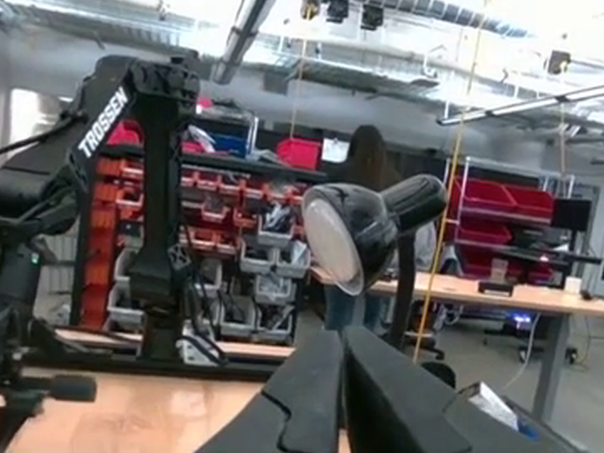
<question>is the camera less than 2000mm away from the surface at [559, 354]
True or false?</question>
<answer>False</answer>
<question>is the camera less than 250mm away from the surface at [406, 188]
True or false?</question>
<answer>False</answer>
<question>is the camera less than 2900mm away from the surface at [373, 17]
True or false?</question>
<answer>False</answer>
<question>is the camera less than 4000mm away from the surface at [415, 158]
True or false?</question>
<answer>False</answer>
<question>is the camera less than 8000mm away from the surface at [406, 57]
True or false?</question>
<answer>True</answer>
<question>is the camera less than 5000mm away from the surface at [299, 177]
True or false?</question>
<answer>True</answer>
